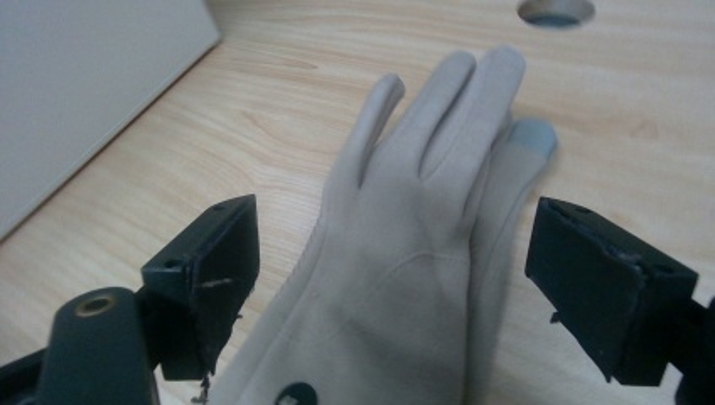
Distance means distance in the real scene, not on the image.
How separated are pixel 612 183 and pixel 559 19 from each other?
14.8 cm

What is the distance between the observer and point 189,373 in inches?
2.81

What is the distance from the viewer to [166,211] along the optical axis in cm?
20.9

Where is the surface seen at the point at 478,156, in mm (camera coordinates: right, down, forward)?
(46, -18, 140)

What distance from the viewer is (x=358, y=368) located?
0.122 meters

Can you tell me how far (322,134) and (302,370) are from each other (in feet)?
0.457

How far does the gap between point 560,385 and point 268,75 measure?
0.252m

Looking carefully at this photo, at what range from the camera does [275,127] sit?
23.5 cm

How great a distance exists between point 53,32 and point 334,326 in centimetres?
22.8

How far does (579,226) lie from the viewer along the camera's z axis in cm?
8.1

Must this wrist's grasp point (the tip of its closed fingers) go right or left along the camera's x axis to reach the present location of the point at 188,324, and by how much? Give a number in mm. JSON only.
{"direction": "left", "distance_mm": 40}

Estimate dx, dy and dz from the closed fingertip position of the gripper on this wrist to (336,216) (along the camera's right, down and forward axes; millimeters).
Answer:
(-17, 0, 39)

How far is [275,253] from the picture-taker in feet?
0.595

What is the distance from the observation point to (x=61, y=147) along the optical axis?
0.226 m

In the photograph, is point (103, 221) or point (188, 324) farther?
point (103, 221)

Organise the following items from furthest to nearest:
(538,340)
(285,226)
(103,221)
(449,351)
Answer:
(103,221)
(285,226)
(538,340)
(449,351)

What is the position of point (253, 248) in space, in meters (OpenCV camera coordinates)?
(-0.027, 0.012, 0.097)

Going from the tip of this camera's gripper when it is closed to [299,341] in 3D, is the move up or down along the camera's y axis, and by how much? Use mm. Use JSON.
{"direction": "down", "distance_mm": 44}

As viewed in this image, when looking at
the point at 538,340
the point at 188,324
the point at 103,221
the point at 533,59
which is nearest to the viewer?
the point at 188,324

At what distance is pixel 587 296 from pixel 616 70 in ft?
0.653

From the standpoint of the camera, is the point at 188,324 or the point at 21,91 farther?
the point at 21,91

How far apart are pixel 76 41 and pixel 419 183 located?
22.4 centimetres

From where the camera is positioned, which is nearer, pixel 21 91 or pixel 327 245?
pixel 327 245

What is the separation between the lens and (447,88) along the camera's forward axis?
158mm

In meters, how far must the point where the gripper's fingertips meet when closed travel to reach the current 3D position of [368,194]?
0.033

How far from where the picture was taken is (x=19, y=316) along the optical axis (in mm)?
184

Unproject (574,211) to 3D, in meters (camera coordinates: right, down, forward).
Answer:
(0.051, 0.002, 0.086)
